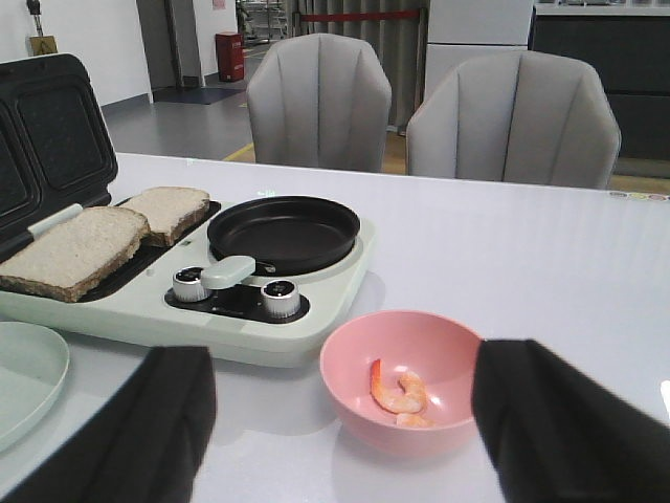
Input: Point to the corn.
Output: Not in this picture
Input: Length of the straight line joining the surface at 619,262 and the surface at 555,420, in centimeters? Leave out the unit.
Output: 63.8
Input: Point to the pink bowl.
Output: 403,376
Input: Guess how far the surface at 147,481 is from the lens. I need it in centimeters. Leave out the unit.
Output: 6.9
